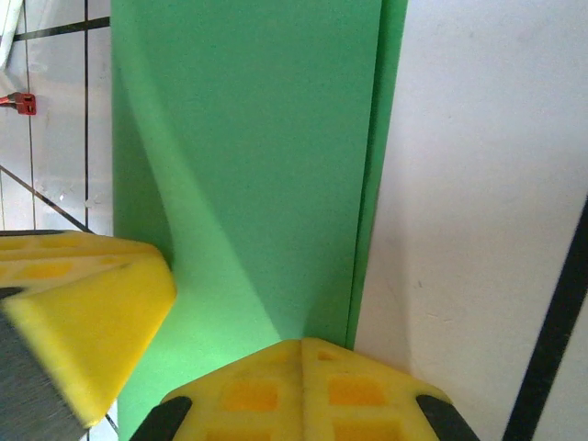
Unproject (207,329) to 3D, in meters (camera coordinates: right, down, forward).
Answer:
(-0.027, 0.033, 0.114)

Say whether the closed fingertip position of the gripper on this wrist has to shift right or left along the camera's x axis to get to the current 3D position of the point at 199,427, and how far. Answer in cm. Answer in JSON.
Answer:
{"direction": "left", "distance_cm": 1.7}

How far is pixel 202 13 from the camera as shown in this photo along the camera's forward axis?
0.099m

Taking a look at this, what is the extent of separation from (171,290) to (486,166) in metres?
0.090

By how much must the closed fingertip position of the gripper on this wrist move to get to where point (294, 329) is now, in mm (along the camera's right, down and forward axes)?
(-2, -7, 2)

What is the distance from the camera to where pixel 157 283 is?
0.334ft

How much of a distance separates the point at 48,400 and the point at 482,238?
93 millimetres

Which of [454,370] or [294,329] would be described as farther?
[294,329]

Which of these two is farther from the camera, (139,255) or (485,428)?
(139,255)

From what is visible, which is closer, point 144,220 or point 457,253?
point 457,253

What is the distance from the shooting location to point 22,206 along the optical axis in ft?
0.919

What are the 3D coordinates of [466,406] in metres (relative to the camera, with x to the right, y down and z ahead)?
(0.033, 0.035, 0.069)

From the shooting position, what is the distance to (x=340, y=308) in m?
0.086

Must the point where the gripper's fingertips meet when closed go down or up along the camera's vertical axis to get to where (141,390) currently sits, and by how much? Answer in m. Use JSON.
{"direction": "down", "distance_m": 0.030}

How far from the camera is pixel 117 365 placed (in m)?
0.086

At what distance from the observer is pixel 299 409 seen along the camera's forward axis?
60 mm

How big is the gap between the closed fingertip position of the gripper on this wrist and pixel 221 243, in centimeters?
3.9

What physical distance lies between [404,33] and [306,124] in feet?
0.091

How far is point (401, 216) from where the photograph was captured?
0.074 meters

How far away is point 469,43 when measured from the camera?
63mm

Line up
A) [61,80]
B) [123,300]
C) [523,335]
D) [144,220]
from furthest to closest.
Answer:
1. [61,80]
2. [144,220]
3. [123,300]
4. [523,335]

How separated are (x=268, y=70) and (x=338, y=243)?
4.6 cm

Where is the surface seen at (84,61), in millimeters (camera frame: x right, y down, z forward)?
(-101, -79, 173)

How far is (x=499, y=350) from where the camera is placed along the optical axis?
6.4cm

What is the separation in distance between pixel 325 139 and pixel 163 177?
0.062 m

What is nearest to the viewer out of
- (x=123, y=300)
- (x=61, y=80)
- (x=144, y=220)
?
(x=123, y=300)
